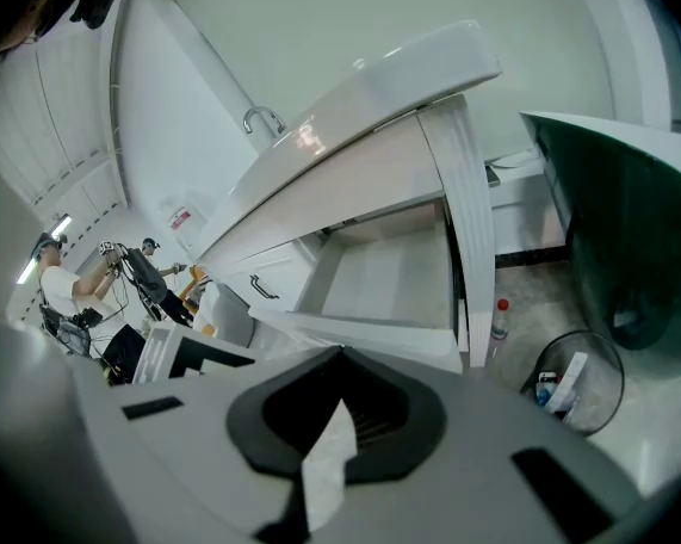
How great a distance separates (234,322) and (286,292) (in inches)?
43.28

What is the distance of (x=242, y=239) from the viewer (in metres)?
0.413

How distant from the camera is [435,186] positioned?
6.79 inches

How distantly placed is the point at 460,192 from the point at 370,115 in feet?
0.414

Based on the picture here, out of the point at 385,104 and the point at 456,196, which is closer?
the point at 385,104

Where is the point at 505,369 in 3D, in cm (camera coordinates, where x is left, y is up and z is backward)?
(-55.8, -34.4, -44.3)

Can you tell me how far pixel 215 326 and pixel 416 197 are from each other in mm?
1503

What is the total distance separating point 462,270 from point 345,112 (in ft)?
0.882

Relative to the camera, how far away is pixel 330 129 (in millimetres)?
141

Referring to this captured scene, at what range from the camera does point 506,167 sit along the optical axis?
450mm

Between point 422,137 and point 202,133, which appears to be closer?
point 422,137

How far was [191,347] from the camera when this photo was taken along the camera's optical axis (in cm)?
9.1

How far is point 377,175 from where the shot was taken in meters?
0.190

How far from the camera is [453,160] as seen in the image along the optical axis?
5.68 inches

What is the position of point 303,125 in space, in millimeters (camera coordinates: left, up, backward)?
(38, 143, -146)

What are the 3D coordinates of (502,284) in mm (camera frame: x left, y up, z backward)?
(-698, -62, -614)

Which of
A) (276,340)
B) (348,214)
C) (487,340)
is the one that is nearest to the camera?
(348,214)

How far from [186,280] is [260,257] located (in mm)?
3534

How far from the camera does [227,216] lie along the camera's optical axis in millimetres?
317

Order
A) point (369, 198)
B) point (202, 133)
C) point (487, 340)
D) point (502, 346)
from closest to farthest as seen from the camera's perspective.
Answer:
point (369, 198), point (487, 340), point (502, 346), point (202, 133)

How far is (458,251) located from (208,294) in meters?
1.718

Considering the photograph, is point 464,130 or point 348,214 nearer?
point 464,130

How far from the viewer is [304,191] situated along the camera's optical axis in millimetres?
245
